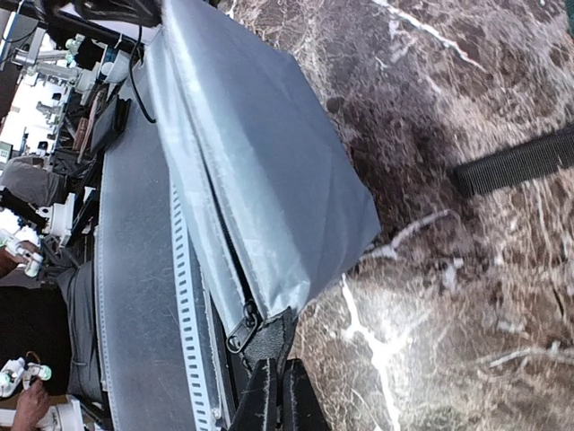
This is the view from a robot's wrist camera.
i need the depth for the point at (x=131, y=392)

About 0.421 m

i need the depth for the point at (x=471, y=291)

About 0.147 m

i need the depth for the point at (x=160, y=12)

About 0.158 m

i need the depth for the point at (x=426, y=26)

About 0.184 m

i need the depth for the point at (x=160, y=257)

About 0.389 m

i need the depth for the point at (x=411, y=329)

About 0.168 m

